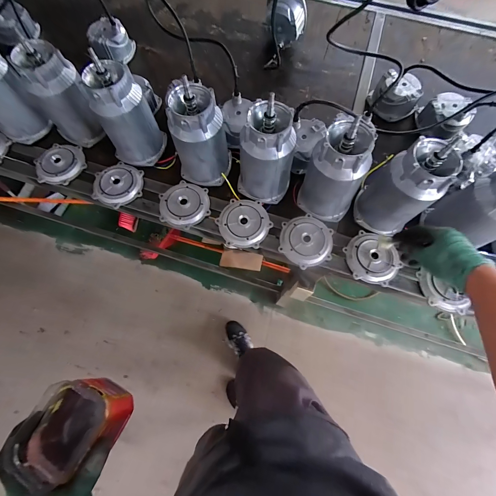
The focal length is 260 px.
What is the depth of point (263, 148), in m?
0.531
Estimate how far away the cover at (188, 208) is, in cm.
66.7
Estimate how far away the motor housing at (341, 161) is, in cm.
58.1
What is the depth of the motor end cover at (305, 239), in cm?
63.4
